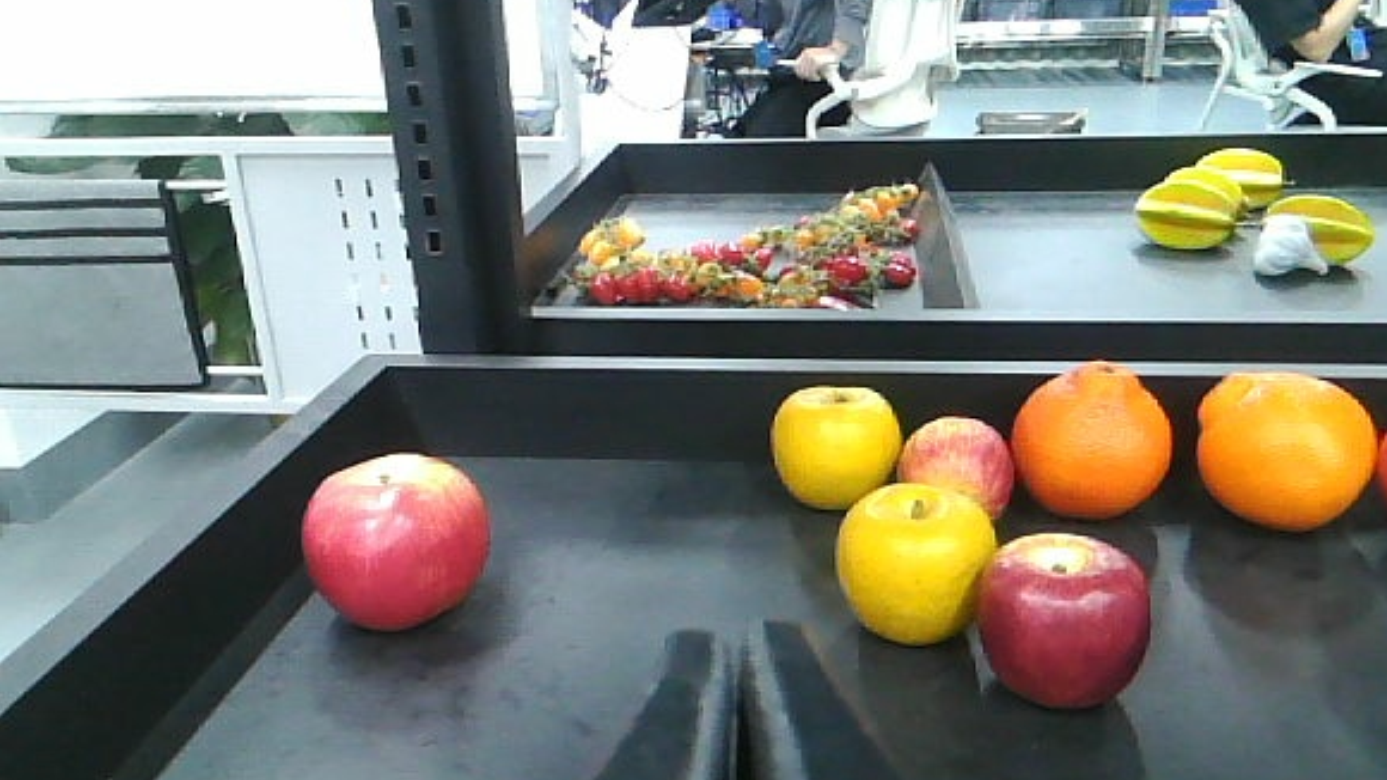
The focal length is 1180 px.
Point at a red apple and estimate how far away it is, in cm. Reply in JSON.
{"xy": [398, 522], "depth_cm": 60.7}
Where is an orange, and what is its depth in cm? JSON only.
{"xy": [1089, 431], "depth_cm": 71.1}
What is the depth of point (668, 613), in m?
0.657
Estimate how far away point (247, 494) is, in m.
0.651
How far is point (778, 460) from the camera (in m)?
0.762
